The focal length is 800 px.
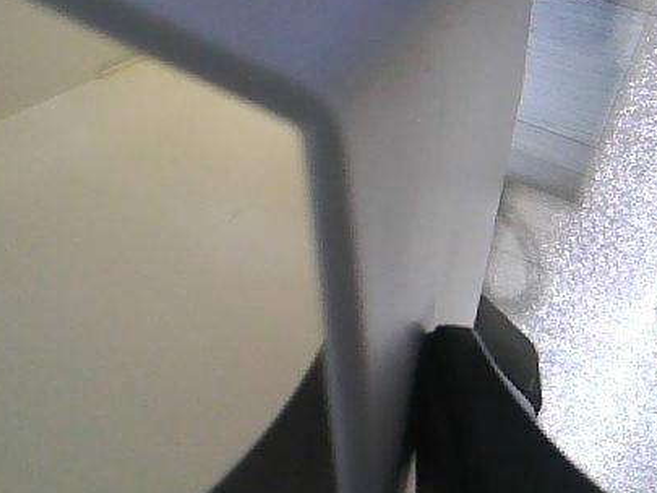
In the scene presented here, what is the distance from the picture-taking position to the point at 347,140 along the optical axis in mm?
66

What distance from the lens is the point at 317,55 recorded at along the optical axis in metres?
0.067

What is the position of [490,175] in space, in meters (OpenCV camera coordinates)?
(0.039, -0.017, 0.190)

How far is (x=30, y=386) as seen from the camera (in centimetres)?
27.4

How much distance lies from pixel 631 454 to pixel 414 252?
0.718 meters

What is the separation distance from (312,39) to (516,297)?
2.326 feet

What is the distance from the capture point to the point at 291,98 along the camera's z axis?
0.064m

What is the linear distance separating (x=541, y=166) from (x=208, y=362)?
50.1 centimetres

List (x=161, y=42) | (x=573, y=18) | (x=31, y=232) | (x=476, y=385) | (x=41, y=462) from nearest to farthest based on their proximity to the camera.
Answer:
(x=161, y=42) → (x=476, y=385) → (x=41, y=462) → (x=31, y=232) → (x=573, y=18)

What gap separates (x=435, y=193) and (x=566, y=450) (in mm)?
659

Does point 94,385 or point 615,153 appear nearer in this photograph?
point 94,385

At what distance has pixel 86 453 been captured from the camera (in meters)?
0.259

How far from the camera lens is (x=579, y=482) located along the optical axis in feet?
0.248

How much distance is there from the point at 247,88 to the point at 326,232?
15 mm

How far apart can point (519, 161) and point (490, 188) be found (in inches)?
21.52

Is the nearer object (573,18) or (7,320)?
(7,320)

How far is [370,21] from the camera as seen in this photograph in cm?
7.6

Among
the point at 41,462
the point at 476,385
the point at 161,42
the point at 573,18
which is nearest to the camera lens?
the point at 161,42

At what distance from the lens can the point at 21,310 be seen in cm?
30.5

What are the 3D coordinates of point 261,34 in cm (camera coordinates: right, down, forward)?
(-0.6, -1.8, 6.9)

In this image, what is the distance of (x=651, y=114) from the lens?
26.51 inches

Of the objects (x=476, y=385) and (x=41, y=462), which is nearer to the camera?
(x=476, y=385)

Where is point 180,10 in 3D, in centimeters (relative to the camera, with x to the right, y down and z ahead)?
(-1.3, -2.0, 7.0)
